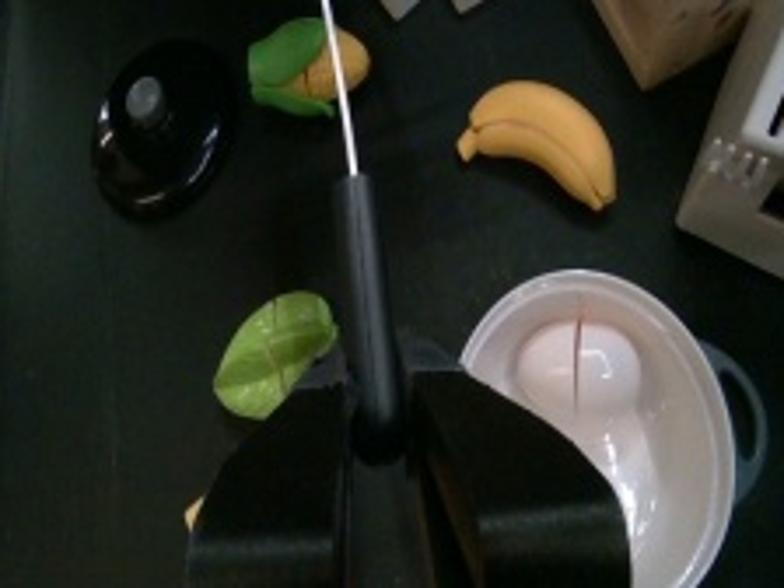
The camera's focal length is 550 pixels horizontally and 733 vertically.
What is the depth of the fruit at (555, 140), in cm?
31.7
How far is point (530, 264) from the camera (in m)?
0.328
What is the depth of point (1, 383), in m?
0.379
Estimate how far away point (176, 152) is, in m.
0.388
